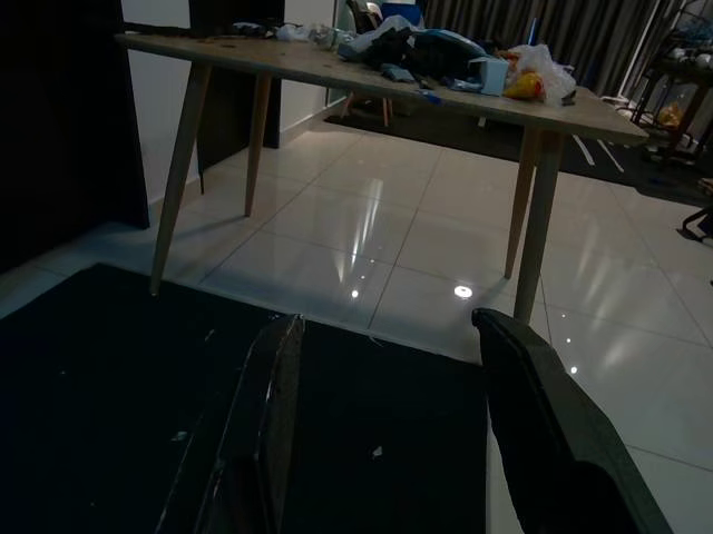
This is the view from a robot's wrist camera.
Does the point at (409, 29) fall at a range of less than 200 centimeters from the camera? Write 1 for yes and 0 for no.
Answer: 1
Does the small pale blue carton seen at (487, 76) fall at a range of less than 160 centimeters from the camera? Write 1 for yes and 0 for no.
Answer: 1
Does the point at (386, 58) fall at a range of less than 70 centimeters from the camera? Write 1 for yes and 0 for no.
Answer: 0
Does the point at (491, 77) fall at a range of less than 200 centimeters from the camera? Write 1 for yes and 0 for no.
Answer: 1
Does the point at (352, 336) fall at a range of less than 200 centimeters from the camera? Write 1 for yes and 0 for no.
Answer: 1
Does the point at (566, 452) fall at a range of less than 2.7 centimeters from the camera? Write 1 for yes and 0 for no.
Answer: 0
